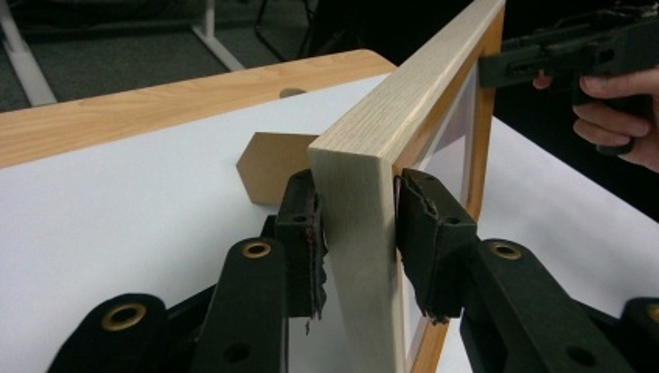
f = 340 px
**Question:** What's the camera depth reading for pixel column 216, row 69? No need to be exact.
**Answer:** 1.6 m

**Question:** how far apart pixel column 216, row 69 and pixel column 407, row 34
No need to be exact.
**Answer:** 0.9 m

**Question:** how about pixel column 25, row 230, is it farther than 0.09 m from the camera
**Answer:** yep

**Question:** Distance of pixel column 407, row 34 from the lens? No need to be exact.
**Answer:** 1.3 m

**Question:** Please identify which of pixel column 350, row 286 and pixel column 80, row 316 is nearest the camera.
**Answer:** pixel column 350, row 286

